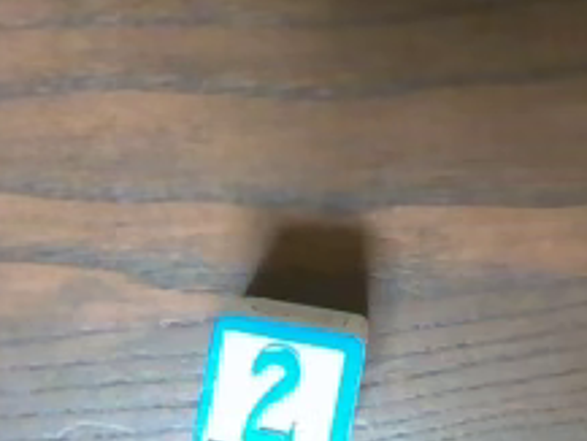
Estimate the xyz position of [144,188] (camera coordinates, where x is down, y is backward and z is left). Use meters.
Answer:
(-0.007, -0.206, 0.032)

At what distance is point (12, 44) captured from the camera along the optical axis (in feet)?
0.684

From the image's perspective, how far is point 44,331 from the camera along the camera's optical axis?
0.210m

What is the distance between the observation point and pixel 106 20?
20.6cm

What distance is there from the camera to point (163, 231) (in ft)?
0.677

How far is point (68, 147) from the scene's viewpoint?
0.682 feet

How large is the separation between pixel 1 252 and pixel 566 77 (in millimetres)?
134

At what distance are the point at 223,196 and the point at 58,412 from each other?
2.39 inches

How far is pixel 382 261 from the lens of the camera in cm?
20.1

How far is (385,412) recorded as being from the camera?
0.202 meters

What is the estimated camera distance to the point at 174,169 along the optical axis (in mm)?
206

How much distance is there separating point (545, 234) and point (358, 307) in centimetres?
4.6

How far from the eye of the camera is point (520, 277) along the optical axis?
0.198m

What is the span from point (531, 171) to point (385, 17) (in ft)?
0.160

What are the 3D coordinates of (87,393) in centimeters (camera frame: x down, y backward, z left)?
(3.9, -20.9, 4.4)

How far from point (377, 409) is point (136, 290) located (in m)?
0.061

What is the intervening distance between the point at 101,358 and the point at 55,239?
0.029 m

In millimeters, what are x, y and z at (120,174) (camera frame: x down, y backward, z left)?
(-11, -207, 37)
